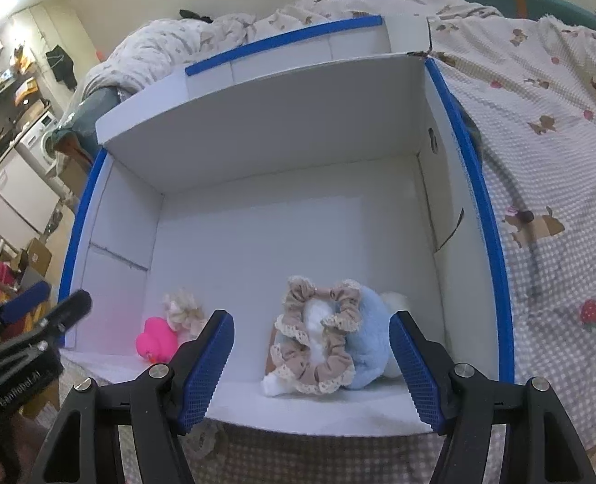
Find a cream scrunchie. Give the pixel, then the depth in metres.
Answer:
[181, 308], 0.245 metres

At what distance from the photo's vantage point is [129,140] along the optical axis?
24.8cm

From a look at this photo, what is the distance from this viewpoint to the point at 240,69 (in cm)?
38.8

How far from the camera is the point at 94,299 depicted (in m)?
0.229

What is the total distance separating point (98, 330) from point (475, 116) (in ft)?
1.748

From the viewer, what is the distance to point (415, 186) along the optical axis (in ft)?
0.824

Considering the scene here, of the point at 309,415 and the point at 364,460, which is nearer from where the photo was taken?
the point at 309,415

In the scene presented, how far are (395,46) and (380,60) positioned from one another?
20.5cm

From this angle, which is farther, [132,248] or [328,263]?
[132,248]

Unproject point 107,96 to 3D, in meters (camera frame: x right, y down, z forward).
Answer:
(-0.472, -0.354, 0.500)

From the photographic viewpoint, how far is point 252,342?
0.243 meters

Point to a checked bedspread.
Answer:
(589, 201)

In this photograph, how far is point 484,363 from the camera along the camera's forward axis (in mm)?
110

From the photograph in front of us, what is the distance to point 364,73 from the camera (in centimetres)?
18.2

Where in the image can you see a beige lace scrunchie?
(316, 338)

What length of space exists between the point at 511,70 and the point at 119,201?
70.9 centimetres

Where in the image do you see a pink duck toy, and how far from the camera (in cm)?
[157, 338], 24.8 cm

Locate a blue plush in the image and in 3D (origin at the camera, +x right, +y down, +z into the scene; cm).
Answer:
[371, 338], at (4.8, 6.3, 17.2)

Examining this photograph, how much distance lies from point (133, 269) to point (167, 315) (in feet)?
0.287

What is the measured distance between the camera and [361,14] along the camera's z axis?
29.40 inches

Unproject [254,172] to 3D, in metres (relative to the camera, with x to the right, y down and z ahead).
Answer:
(-0.050, -0.079, 0.310)

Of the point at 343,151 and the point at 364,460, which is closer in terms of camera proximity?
the point at 364,460
